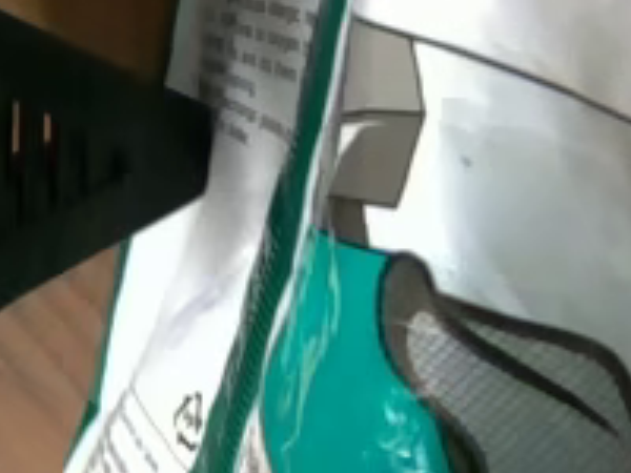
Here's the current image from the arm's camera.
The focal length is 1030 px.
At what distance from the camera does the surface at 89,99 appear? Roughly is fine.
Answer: Its depth is about 14 cm.
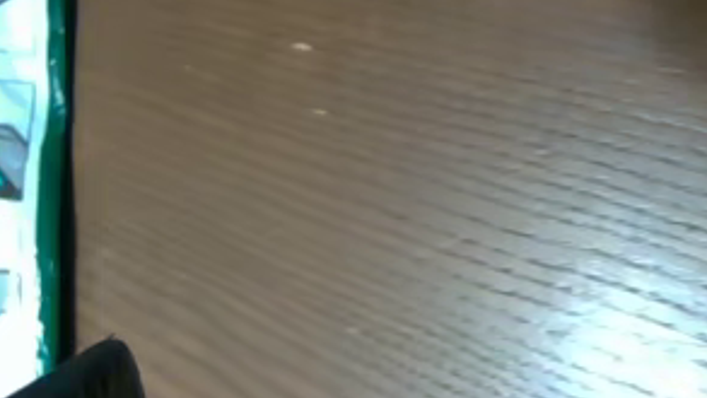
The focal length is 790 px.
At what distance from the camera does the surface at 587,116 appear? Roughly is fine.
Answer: Its depth is about 16 cm.
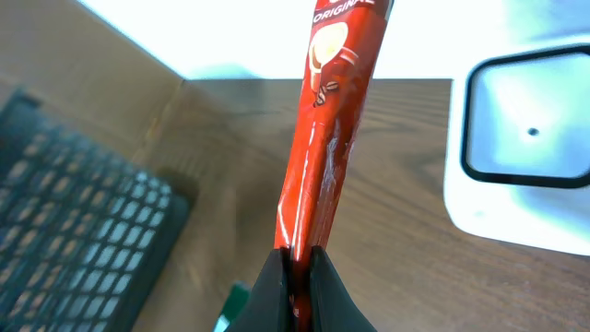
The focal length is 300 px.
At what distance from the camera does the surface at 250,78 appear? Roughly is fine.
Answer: Its depth is about 60 cm.
